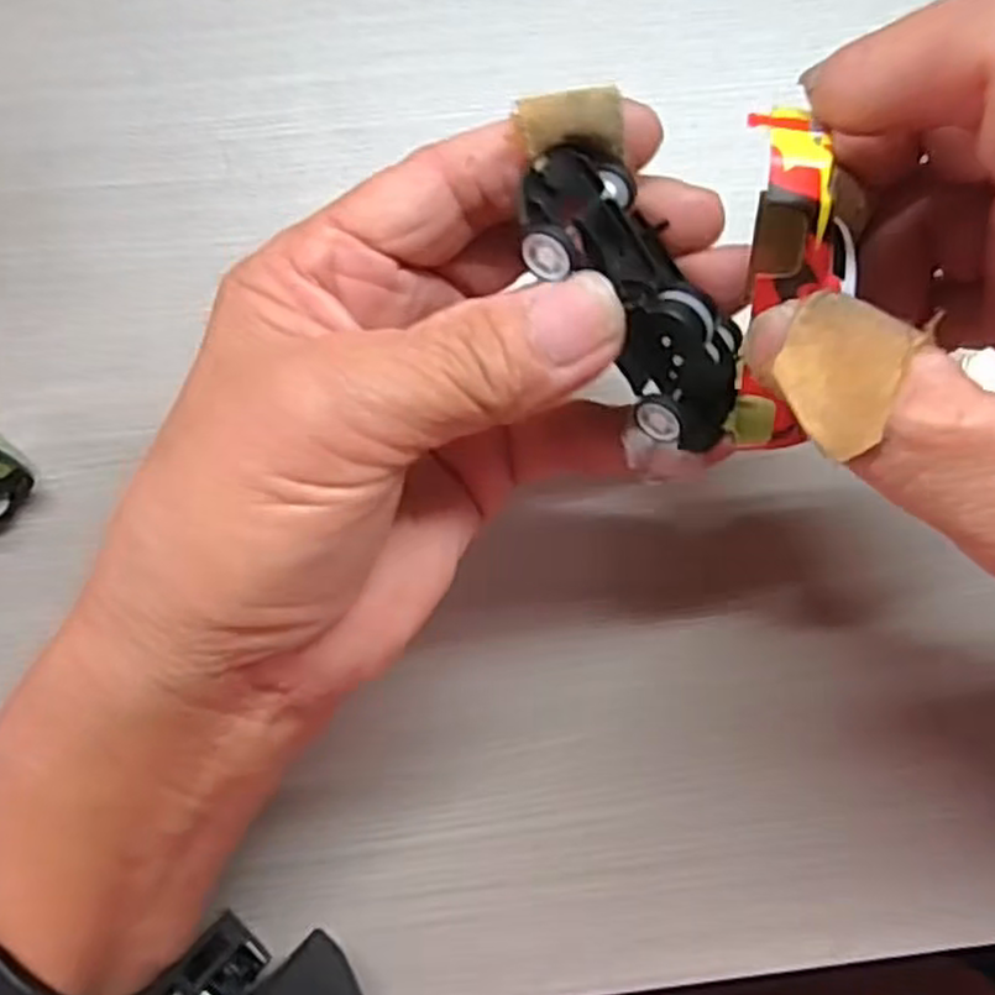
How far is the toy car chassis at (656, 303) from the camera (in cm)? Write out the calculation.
Edges: (538, 157), (728, 437)
Physical span ≈ 6.5 cm
Span in pixels = √((728 − 538)² + (437 − 157)²) = 338 px
Focal length ≈ 910 px
Distance from the camera = focal length × physical span ÷ span in pixels = 910 × 6.5 ÷ 338 = 17.5 cm
